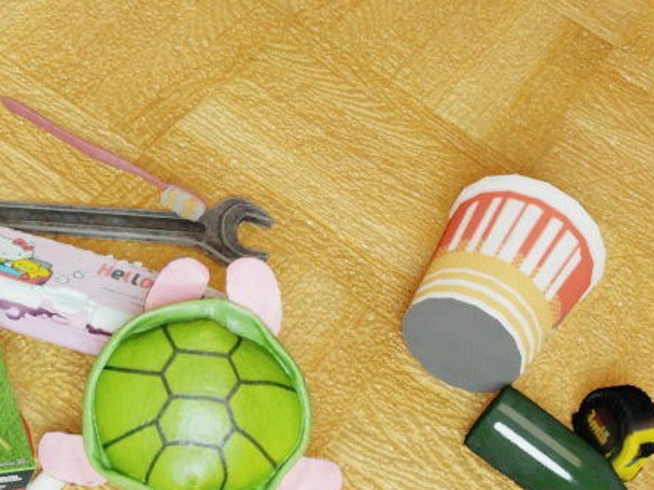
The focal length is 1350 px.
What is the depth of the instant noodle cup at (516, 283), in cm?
100.6
